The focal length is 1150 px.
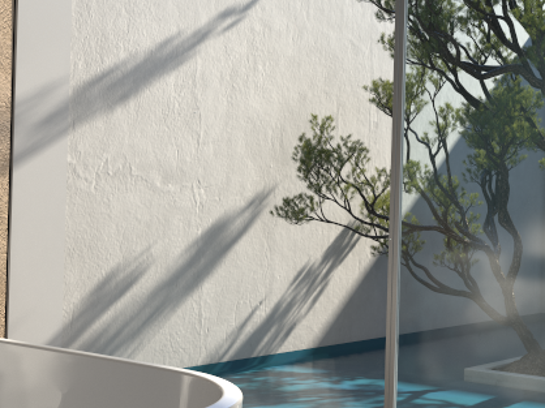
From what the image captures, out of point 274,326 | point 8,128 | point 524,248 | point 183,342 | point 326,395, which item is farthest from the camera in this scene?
point 274,326

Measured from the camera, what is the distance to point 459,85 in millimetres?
4165

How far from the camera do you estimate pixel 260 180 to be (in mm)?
7271

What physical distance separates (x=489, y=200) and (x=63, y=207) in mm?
2713

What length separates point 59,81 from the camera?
601 cm

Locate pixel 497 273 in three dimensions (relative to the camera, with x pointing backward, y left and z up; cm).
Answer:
(-406, -80, -25)

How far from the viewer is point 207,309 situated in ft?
22.8

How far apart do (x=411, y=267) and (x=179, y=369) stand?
68.5 inches

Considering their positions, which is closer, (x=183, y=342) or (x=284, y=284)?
(x=183, y=342)

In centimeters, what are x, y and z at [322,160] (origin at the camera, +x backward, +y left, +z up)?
(-707, -31, 26)

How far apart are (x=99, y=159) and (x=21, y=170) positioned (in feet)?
1.71

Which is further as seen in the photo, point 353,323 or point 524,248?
point 353,323

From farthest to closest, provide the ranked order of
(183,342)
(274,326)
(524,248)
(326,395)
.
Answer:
1. (274,326)
2. (183,342)
3. (326,395)
4. (524,248)

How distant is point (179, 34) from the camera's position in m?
6.67

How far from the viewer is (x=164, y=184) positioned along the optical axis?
6.63 meters

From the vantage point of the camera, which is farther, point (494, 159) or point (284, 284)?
point (284, 284)

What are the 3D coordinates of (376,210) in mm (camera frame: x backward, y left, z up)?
(-7777, -702, -44)

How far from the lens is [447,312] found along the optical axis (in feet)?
13.8

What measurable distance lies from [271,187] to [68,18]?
6.23ft

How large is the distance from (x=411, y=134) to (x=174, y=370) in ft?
6.11

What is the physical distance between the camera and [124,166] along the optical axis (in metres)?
6.38

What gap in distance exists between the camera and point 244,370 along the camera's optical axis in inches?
277

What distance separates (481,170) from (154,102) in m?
2.85
